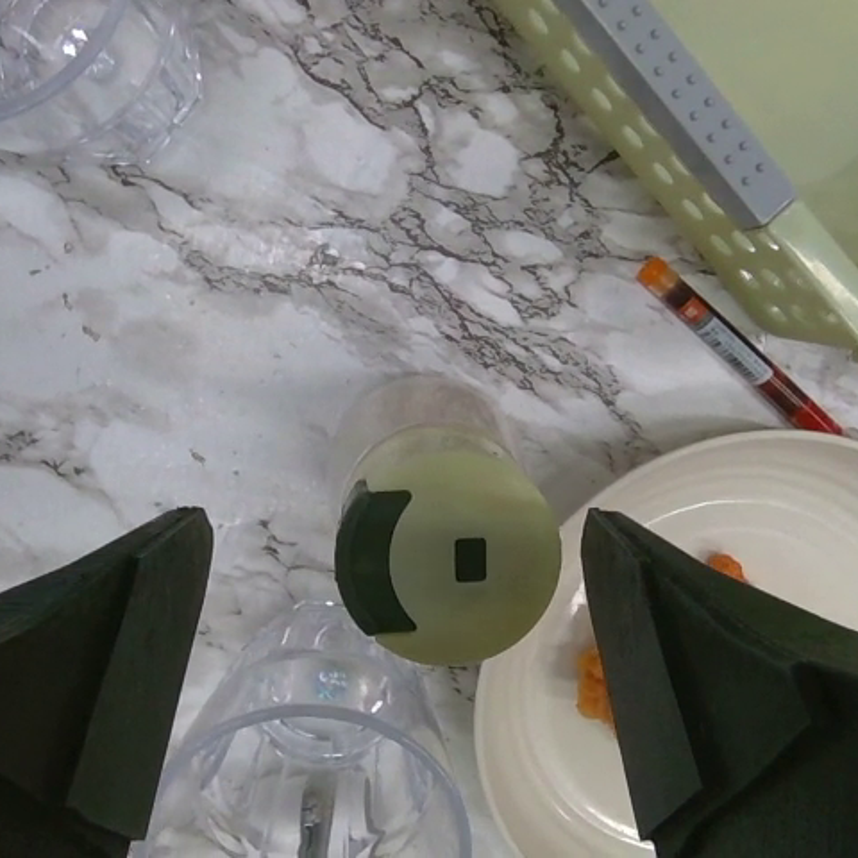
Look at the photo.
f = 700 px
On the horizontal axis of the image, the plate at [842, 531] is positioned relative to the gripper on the right.
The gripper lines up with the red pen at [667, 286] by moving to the right.
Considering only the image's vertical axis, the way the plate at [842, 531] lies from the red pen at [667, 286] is down.
